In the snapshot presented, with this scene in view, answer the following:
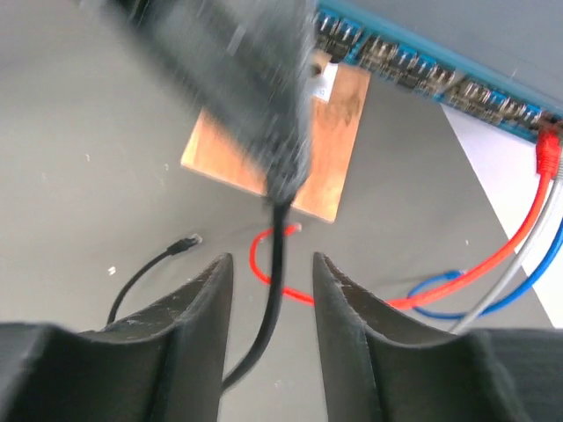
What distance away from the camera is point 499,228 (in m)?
0.588

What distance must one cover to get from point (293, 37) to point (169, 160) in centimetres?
37.4

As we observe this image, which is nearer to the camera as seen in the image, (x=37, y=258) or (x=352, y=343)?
(x=352, y=343)

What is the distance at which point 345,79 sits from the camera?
54.2 centimetres

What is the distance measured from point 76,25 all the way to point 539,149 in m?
0.534

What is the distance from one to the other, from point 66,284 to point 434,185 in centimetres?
54.0

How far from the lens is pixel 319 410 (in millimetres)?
437

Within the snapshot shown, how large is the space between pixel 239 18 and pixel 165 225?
0.360 meters

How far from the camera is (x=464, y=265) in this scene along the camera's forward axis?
21.67 inches

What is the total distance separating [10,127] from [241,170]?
0.903ft

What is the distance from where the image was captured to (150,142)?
0.442m

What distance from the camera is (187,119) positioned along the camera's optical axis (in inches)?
18.16

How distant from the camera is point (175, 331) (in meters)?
0.065

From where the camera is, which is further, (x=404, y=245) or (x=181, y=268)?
(x=404, y=245)

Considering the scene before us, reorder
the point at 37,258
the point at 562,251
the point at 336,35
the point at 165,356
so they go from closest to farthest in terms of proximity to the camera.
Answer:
the point at 165,356, the point at 336,35, the point at 37,258, the point at 562,251

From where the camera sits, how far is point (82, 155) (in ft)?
1.362

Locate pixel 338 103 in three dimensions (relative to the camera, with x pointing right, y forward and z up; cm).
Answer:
(8.7, 52.9, 17.0)

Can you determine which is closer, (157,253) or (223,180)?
(157,253)

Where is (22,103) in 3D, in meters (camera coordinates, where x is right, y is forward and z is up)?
(-0.310, 0.407, 0.132)

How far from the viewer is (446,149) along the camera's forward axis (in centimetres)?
58.9

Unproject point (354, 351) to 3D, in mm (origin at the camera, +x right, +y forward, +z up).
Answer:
(16, 77, -31)

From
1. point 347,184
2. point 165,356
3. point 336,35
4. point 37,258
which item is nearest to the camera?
point 165,356

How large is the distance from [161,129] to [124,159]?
61 millimetres
